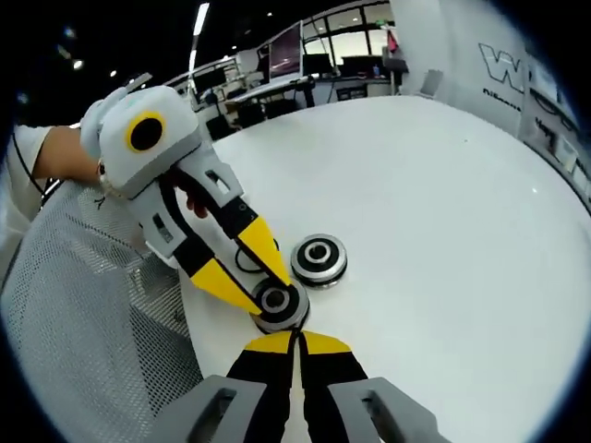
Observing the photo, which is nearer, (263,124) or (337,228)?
(337,228)

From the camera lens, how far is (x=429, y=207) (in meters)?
0.178

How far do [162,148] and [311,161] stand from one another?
22.9 centimetres

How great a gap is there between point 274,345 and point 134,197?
13.4 centimetres

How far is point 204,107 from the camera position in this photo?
2778 mm

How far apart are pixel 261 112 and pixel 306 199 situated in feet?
11.186

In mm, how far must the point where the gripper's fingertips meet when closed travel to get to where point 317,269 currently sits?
40

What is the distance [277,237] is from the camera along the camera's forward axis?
7.44 inches

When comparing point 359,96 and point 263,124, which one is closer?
point 263,124

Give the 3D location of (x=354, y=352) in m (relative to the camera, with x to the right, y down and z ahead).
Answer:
(0.037, 0.077, 0.108)

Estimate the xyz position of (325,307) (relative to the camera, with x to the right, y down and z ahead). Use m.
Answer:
(0.020, 0.053, 0.133)

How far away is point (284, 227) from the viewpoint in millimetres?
196

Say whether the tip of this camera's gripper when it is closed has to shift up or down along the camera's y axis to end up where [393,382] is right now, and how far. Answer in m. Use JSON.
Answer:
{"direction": "down", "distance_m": 0.032}

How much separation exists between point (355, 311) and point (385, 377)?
5.3 centimetres

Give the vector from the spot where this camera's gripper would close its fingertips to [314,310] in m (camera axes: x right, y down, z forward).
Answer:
(0.008, -0.007, 0.008)

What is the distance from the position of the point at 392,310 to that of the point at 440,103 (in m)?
1.081

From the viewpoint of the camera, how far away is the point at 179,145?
9.9 cm

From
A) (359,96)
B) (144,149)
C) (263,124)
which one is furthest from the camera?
(359,96)

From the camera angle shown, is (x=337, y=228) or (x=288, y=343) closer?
(x=288, y=343)

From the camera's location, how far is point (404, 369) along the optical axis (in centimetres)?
9.0

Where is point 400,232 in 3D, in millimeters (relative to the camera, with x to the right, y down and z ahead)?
(96, -2, 165)

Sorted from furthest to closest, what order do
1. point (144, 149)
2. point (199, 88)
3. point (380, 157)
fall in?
1. point (199, 88)
2. point (380, 157)
3. point (144, 149)

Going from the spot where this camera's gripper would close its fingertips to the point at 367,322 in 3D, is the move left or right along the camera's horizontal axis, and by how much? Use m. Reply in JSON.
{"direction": "right", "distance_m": 0.044}

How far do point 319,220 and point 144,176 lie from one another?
6.25 inches

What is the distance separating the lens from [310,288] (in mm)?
146

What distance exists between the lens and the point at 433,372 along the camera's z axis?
0.265 ft

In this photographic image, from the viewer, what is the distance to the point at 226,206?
12.6 cm
